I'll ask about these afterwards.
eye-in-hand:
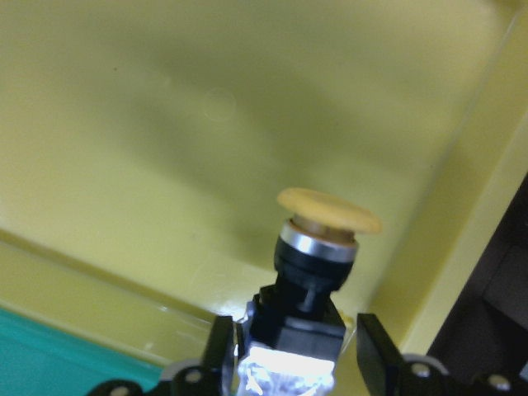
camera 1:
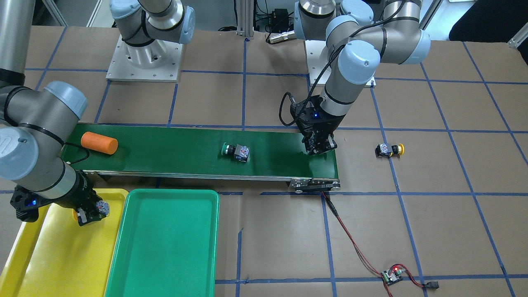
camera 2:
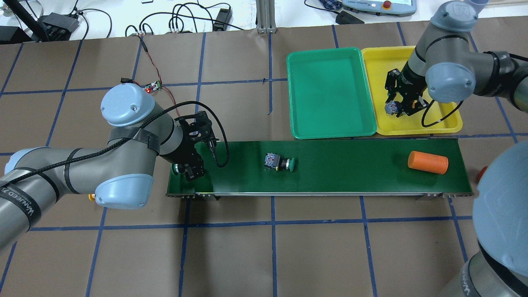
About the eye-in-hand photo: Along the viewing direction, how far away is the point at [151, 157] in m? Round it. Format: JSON {"result_m": 0.19}
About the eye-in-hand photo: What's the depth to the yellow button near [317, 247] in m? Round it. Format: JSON {"result_m": 0.14}
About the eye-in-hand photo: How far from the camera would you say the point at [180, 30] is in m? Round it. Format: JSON {"result_m": 0.18}
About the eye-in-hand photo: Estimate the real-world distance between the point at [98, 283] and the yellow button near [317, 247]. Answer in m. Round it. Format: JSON {"result_m": 0.12}
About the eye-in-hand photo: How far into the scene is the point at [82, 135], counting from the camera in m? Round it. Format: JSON {"result_m": 0.18}
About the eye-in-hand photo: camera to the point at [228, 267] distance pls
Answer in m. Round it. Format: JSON {"result_m": 0.20}
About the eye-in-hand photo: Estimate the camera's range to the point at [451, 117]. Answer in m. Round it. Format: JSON {"result_m": 0.19}
